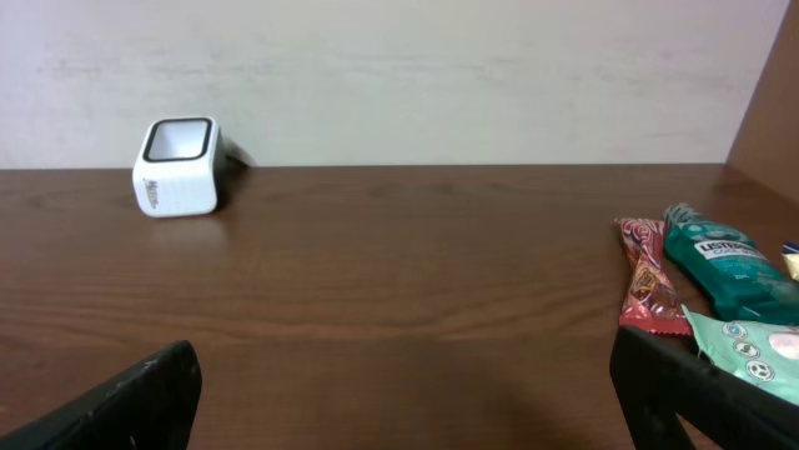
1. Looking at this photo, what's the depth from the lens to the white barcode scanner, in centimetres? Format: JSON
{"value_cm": 45.4}
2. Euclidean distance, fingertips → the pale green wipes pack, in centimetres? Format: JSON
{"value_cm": 30.0}
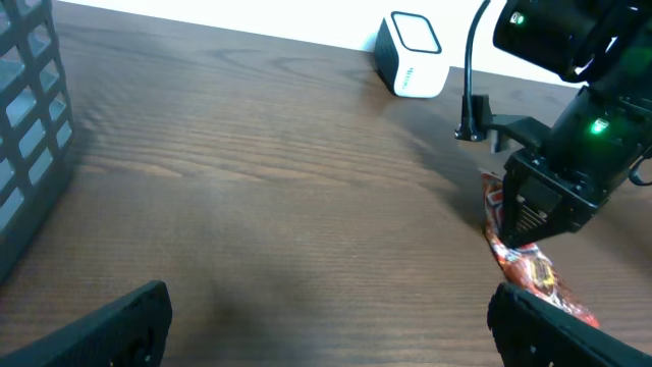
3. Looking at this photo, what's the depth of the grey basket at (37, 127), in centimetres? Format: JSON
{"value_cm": 20.1}
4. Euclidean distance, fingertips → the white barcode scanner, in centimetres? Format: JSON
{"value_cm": 44.1}
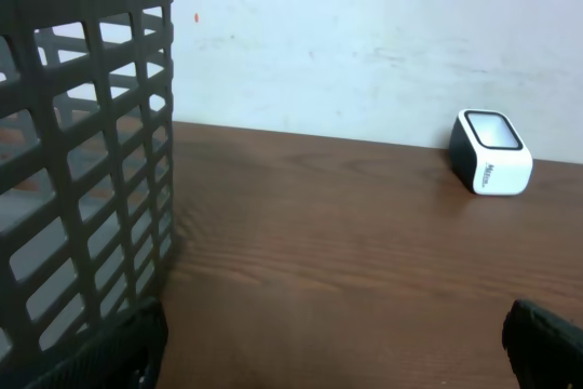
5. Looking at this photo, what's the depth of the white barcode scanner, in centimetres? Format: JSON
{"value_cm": 47.8}
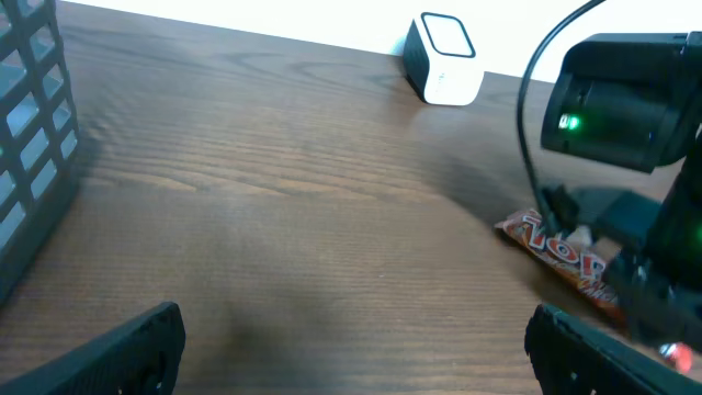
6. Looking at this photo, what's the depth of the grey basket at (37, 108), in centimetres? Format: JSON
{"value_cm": 19.4}
